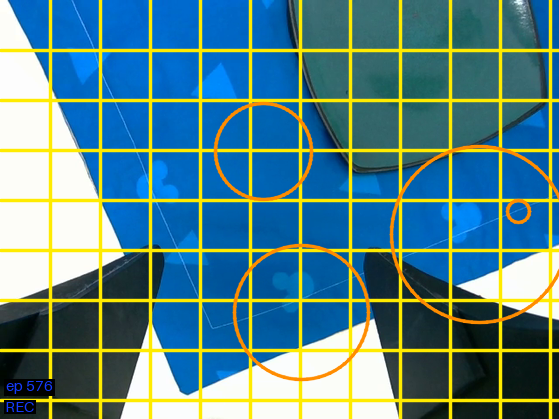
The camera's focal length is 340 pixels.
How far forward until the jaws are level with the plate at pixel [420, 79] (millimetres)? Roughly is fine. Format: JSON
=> {"value_mm": 172}
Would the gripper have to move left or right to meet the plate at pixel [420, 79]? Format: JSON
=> {"value": "right"}
